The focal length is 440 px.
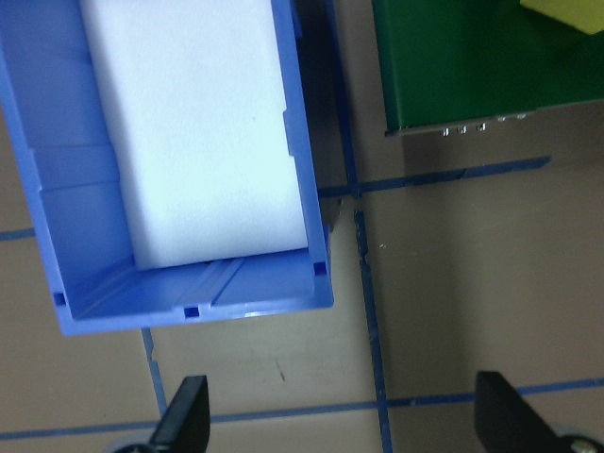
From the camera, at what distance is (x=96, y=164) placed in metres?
0.368

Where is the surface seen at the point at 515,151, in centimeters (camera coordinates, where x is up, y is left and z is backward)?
(7.0, -19.4, -40.4)

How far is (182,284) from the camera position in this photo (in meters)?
0.367

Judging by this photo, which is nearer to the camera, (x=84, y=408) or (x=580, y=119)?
(x=580, y=119)

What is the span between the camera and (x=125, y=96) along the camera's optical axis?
1.269ft

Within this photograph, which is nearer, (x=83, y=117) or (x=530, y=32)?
(x=530, y=32)

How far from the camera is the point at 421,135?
40.6 cm

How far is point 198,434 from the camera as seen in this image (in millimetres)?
130

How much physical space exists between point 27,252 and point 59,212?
18.2 cm

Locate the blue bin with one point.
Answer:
[56,218]

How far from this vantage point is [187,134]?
1.281ft

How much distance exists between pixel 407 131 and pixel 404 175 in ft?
0.267

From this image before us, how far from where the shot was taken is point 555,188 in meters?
0.408

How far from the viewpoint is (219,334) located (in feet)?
1.517

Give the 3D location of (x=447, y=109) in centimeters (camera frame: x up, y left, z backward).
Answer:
(9.0, -10.9, -33.5)

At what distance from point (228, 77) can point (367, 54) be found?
12.7 cm

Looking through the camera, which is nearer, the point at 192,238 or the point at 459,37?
the point at 459,37

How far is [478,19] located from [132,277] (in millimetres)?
359
